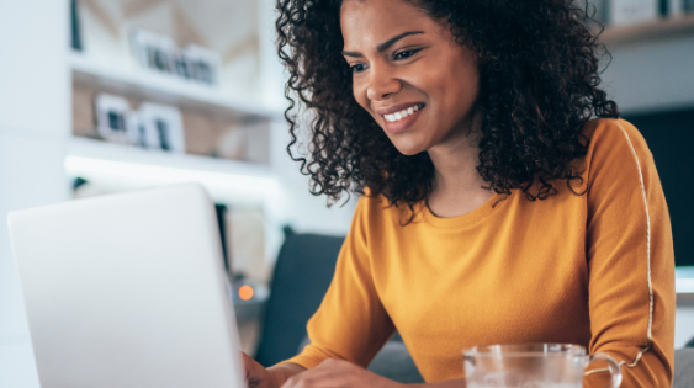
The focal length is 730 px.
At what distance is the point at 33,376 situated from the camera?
2718 millimetres

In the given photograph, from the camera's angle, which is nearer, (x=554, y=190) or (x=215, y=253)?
(x=215, y=253)

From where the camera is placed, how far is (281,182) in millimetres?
4562

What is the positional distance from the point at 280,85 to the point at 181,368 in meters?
4.07

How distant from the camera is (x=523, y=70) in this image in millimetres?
1096

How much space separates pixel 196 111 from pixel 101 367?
141 inches

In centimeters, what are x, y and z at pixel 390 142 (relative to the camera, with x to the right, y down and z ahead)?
(7, -9, 128)

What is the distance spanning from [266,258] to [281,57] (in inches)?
128

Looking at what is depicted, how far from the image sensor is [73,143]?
3090mm

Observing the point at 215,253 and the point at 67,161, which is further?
the point at 67,161

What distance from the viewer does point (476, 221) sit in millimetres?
1098

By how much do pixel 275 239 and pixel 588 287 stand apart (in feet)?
11.8

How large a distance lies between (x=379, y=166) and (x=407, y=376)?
50 centimetres

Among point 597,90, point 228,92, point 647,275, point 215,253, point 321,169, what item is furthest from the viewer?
point 228,92

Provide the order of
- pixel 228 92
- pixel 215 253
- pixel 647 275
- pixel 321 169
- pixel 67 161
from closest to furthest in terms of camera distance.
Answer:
pixel 215 253, pixel 647 275, pixel 321 169, pixel 67 161, pixel 228 92

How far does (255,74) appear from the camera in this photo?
4.66m

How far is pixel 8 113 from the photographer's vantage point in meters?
2.65

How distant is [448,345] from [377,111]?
14.2 inches

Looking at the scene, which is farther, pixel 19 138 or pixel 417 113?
pixel 19 138

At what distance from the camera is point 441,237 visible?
1128mm

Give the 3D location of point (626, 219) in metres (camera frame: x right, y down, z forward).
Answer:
(0.35, 0.03, 0.95)

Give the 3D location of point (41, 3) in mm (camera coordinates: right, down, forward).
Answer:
(-1206, -754, 2809)

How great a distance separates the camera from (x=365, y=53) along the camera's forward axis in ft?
3.47
